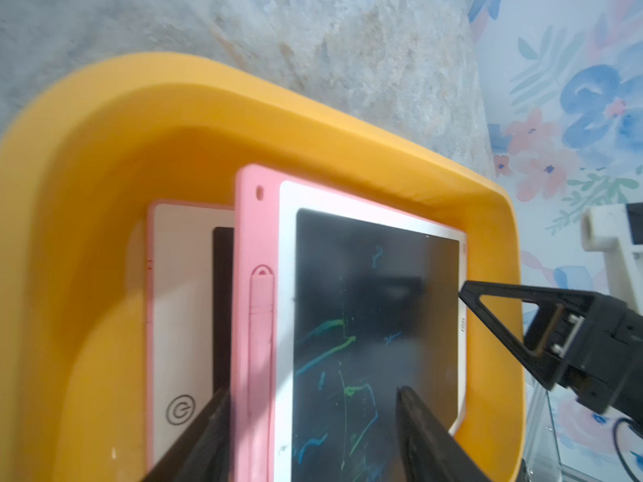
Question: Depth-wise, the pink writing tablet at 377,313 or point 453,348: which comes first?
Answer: The pink writing tablet at 377,313 is the nearer one.

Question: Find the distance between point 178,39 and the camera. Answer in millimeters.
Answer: Around 144 mm.

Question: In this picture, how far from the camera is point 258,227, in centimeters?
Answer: Estimated at 9.3 cm.

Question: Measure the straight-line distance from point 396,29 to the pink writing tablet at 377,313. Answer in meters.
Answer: Somewhere around 0.279 m.

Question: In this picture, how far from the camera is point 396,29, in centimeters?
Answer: 28.2 cm, roughly.

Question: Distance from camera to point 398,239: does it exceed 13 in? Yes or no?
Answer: no

